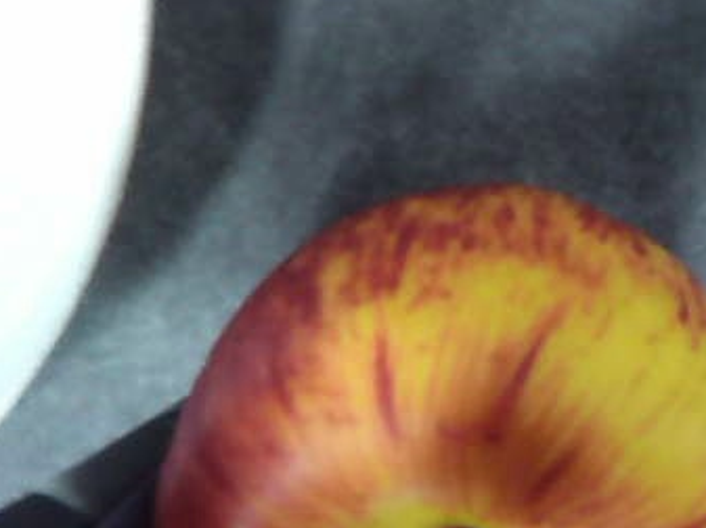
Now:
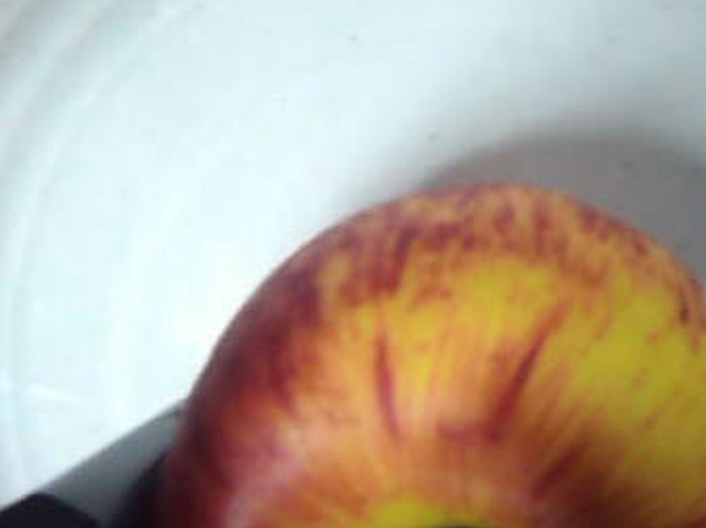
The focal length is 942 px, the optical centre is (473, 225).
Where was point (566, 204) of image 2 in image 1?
moved
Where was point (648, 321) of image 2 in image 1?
moved
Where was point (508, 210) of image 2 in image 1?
moved
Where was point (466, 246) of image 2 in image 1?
moved
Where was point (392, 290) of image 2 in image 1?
moved
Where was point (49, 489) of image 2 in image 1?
on the gripper
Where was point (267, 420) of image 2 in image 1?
moved
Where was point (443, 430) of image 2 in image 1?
moved
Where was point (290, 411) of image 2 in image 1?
moved
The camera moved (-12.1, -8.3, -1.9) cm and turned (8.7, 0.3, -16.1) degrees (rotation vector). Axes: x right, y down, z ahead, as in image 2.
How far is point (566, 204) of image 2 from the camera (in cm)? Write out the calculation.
Match in image 1: it moved, so can't triangulate
Depth by eye ≈ 9.7 cm
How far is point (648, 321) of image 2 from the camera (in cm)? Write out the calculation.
Match in image 1: it moved, so can't triangulate
Depth by eye ≈ 8.7 cm
